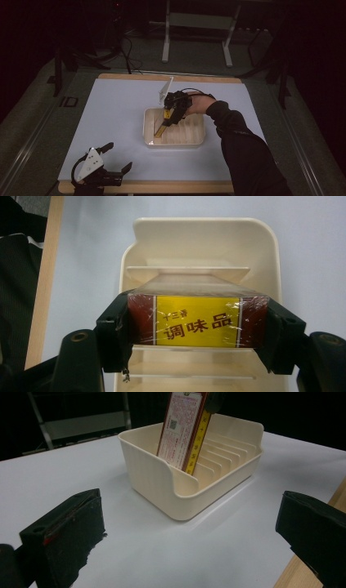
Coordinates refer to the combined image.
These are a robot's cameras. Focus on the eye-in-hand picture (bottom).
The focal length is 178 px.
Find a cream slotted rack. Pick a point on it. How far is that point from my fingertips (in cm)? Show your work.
Where the fingertips would meet: pixel (188, 501), depth ≈ 11.4 cm
Cream slotted rack: pixel (212, 478), depth ≈ 25.0 cm
Forward = object depth - fingertip depth = 25.0 - 11.4 = 13.6 cm
Right of the fingertips ≈ 4.6 cm
Down from the fingertips ≈ -2.3 cm
Distance = √(forward² + right² + down²) = √(13.6² + 4.6² + (-2.3)²) = 14.5 cm
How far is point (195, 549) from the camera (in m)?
0.212
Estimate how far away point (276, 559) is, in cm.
20.4
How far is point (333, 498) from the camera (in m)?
0.298
